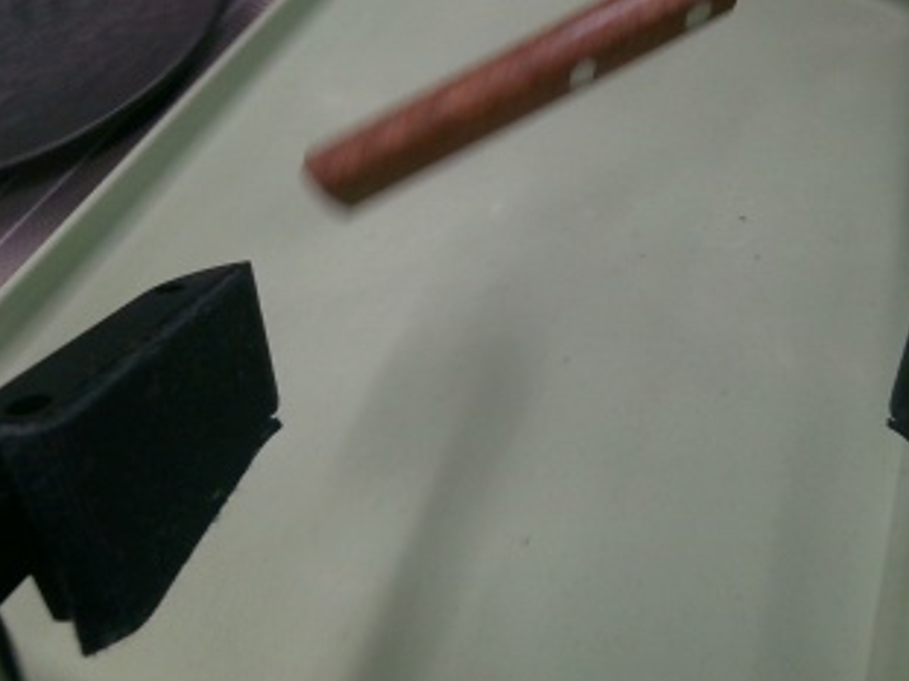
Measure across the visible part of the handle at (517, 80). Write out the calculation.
Physical span: about 1.3 cm
Opposite edges: (503, 52), (534, 111)
Span in pixels = sqrt((534 - 503)^2 + (111 - 52)^2) = 67 px
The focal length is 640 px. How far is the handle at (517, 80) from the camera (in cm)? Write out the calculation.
Distance = focal length * physical span / span in pixels = 640 * 1.3 / 67 = 12.4 cm
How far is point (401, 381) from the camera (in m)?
0.188
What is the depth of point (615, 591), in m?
0.171
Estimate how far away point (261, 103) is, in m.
0.220
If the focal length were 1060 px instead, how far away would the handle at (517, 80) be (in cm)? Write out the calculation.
Distance = focal length * physical span / span in pixels = 1060 * 1.3 / 67 = 20.6 cm
